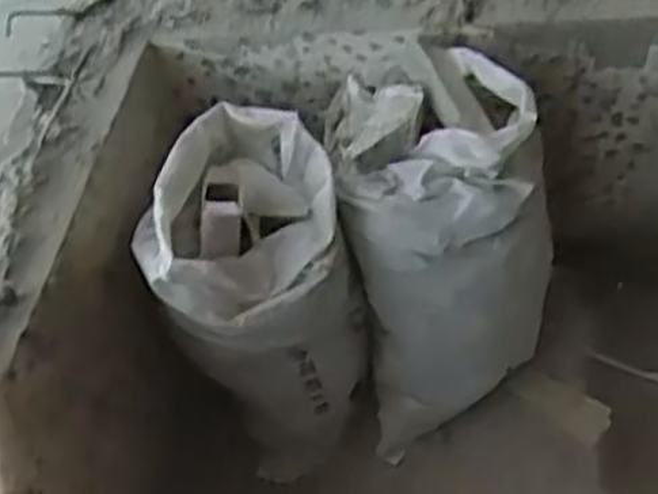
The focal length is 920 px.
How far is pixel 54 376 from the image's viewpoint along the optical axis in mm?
1153

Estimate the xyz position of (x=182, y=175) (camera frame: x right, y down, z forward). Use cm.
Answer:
(-20.1, -9.8, 127.3)

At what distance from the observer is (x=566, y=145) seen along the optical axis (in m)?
1.458

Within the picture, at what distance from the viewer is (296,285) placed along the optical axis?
3.971ft

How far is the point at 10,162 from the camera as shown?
1.254 meters

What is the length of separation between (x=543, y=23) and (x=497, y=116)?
0.475ft

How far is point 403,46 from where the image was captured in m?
1.309

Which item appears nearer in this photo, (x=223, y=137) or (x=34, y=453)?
(x=34, y=453)

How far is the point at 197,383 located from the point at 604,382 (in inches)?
25.49

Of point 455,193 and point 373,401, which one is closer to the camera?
point 455,193

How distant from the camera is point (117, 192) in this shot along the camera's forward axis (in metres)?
1.291

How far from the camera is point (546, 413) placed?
4.747ft

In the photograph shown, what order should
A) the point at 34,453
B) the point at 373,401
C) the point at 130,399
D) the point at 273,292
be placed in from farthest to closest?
the point at 373,401 > the point at 130,399 > the point at 273,292 > the point at 34,453

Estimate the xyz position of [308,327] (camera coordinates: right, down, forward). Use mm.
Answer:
(-28, 111, 1267)

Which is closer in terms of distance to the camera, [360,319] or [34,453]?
[34,453]

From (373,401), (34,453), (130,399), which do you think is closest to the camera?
(34,453)

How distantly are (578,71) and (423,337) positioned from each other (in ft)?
1.485

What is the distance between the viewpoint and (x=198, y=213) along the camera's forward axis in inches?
49.75

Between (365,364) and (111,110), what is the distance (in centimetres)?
54.5

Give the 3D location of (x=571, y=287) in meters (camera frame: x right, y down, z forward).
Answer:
(0.420, 0.069, 1.569)

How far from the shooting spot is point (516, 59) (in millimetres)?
1332

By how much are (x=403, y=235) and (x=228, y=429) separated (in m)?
0.445

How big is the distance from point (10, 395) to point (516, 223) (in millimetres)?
677
